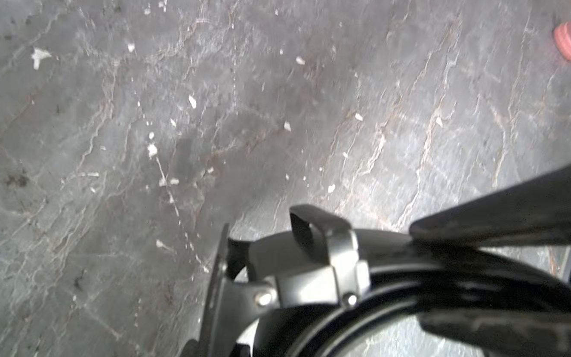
- Depth of the point at (378,202) from the viewer in metres? Answer in JSON.
- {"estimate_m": 0.204}
- Give me the range from the camera to the point at (292,352). Report lengths in metres. Answer in JSON.
- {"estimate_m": 0.065}
- distance from camera to the point at (54,302) in metres? Answer in JSON.
- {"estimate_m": 0.114}
- Tell me which of the point at (322,285) and the point at (537,111) is more distant from the lens. Answer in JSON.
- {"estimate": "point at (537,111)"}
- How much more remote from the camera is the point at (306,91) than the point at (134,193) in metres? Answer in JSON.
- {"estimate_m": 0.066}
- Estimate, in the real 3D scene, the distance from the point at (322,285) to the point at (378,202). Report lengths in metres. Answer in JSON.
- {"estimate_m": 0.149}
- What's the 3D distance the point at (537,111) to the point at (292,352) in metres? Answer in JSON.
- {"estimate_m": 0.358}
- Measure how far the point at (134,193) and the point at (54,302) are from each other. Report lengths in metres. Answer in JSON.
- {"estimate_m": 0.058}
